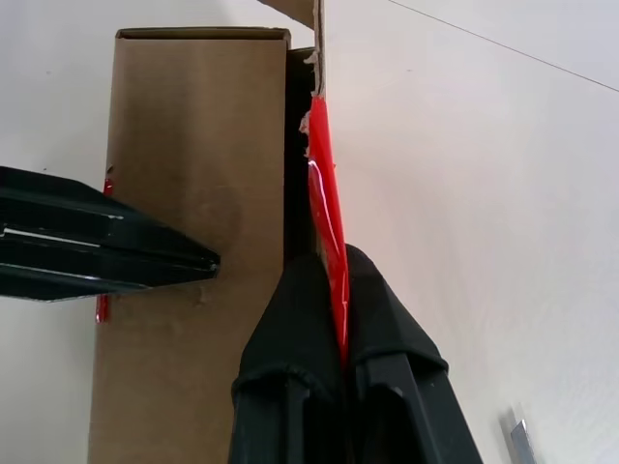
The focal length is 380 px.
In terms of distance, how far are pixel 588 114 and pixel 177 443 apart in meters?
0.279

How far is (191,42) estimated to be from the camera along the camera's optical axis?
123 millimetres

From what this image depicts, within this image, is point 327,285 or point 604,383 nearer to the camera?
point 327,285

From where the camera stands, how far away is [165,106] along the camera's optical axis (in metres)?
0.123

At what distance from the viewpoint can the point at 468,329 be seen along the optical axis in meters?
0.207

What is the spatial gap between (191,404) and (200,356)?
0.043 feet

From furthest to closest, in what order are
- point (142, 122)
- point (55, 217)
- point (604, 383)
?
1. point (604, 383)
2. point (142, 122)
3. point (55, 217)

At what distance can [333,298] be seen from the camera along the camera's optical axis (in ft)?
0.212

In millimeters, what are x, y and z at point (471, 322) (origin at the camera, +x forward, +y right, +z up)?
(208, 94, -53)

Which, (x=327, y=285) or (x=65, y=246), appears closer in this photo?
(x=327, y=285)

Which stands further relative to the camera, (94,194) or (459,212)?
(459,212)

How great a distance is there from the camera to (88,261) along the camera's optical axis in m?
0.097

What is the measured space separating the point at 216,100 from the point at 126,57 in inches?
1.37

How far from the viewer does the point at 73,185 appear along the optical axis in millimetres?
94

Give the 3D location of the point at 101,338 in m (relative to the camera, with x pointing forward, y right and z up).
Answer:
(0.111, -0.059, -0.033)

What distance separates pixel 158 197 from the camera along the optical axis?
11.9 centimetres

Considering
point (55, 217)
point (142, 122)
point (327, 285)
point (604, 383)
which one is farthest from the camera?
point (604, 383)

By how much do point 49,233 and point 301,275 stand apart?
0.221ft

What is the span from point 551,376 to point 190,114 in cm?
22.4

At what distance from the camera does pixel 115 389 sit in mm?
108

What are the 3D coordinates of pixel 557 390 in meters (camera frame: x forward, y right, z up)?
(0.201, 0.139, -0.089)

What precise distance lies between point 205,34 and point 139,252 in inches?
2.88

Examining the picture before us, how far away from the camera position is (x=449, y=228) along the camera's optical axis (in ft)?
0.711
